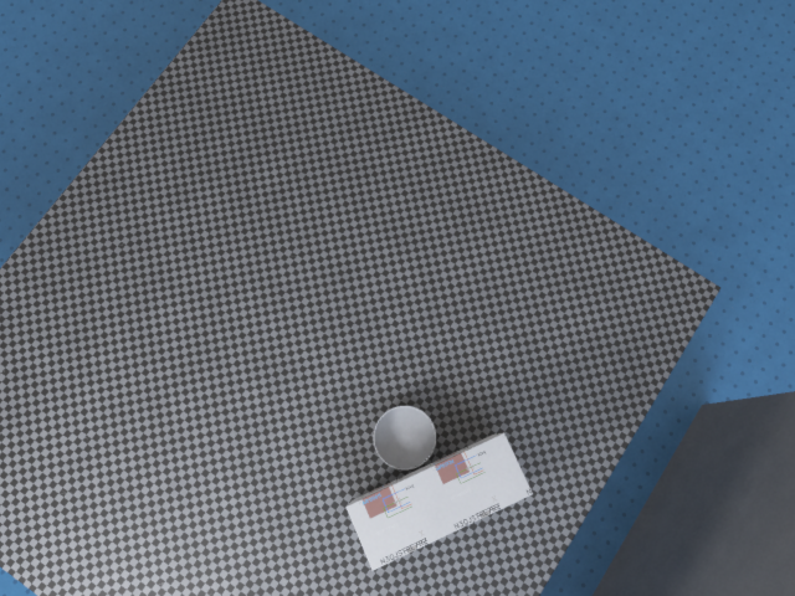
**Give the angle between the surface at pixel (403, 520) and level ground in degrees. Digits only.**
0

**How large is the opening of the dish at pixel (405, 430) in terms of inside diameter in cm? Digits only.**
10

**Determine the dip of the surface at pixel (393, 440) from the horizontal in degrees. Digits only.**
0

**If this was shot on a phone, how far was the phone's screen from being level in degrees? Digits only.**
12

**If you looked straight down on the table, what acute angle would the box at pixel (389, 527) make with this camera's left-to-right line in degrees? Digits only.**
24

